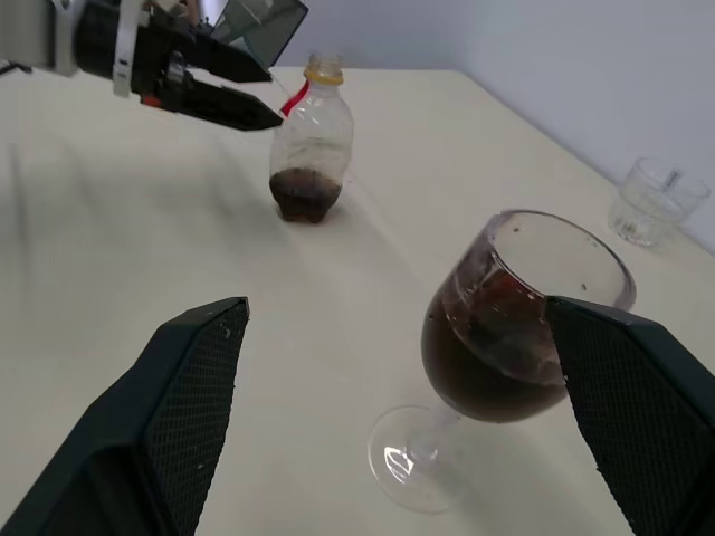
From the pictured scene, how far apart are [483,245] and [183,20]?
28.3 centimetres

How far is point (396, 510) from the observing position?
0.839 feet

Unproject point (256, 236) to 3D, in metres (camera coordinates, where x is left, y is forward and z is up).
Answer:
(0.087, 0.399, 0.030)

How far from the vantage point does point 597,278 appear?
171mm

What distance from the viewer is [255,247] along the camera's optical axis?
389mm

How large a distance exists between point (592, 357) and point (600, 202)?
586 millimetres

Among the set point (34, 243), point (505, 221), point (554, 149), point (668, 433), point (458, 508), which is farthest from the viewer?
point (554, 149)

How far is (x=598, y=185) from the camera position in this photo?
62.3cm

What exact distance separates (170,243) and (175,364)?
335 millimetres

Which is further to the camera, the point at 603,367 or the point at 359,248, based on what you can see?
the point at 359,248

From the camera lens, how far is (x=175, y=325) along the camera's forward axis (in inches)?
3.08

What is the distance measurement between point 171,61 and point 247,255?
158mm

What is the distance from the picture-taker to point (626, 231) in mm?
526

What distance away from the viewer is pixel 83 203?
1.283 feet

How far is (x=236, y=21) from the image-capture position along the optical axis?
0.944 metres

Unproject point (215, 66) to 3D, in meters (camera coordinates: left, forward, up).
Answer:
(0.111, 0.351, 0.163)

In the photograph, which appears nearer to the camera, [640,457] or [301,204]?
[640,457]

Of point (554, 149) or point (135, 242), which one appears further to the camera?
point (554, 149)

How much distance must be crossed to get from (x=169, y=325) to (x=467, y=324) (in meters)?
0.120

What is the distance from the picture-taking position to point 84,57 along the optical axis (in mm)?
296

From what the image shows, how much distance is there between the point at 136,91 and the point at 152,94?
0.011m

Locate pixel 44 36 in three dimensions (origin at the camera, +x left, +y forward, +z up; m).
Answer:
(0.202, 0.285, 0.153)

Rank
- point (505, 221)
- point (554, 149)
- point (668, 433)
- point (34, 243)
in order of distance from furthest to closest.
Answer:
point (554, 149)
point (34, 243)
point (505, 221)
point (668, 433)
